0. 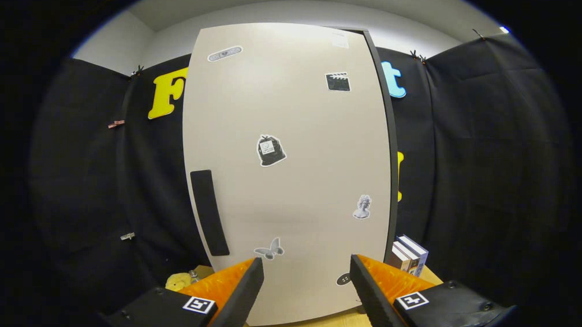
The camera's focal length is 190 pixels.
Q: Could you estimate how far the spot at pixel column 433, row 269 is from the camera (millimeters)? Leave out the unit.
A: 739
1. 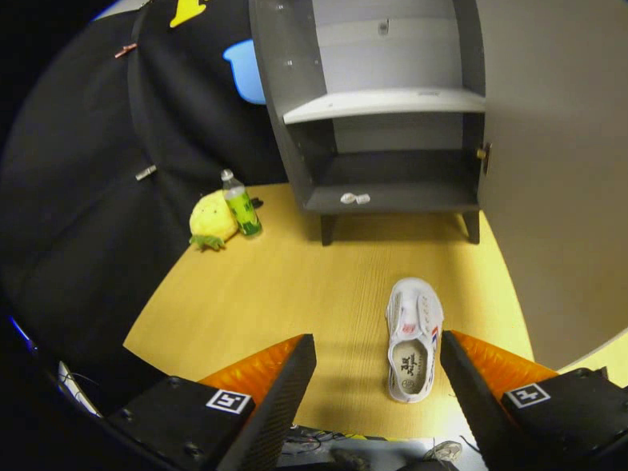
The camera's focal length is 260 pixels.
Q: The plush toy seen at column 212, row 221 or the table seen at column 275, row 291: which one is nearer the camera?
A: table
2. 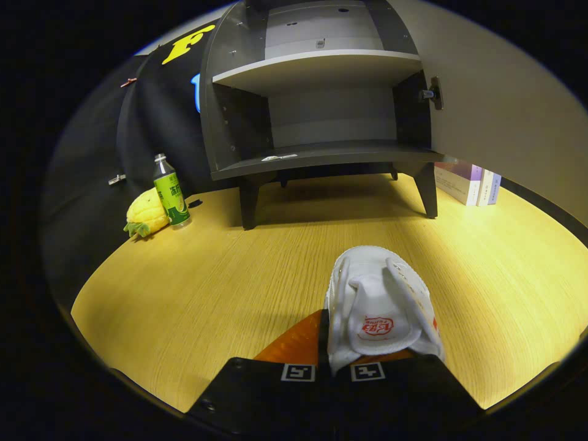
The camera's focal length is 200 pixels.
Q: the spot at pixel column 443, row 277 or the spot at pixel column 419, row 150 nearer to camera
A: spot at pixel column 443, row 277
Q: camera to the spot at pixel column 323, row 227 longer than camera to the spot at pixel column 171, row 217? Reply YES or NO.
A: NO.
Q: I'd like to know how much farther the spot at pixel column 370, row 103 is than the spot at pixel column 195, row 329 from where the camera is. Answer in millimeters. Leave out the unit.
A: 245
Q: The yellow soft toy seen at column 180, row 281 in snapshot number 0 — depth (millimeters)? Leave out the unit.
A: 467
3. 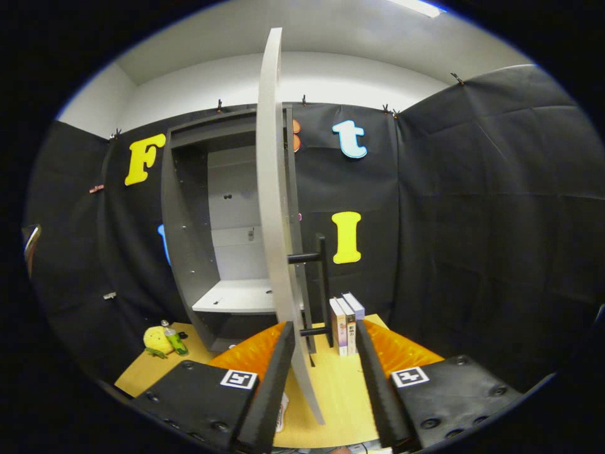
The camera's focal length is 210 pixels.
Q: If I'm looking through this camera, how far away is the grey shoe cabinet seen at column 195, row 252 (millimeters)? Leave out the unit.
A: 631
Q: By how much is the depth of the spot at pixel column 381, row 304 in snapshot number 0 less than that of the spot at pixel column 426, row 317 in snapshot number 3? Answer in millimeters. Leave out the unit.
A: 803
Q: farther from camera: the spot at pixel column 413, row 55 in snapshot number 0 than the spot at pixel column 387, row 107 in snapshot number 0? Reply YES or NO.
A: YES.
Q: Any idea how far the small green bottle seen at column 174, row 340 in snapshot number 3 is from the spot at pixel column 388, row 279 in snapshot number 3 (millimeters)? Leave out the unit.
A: 1167
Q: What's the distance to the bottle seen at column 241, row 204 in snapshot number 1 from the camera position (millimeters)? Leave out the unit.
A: 610
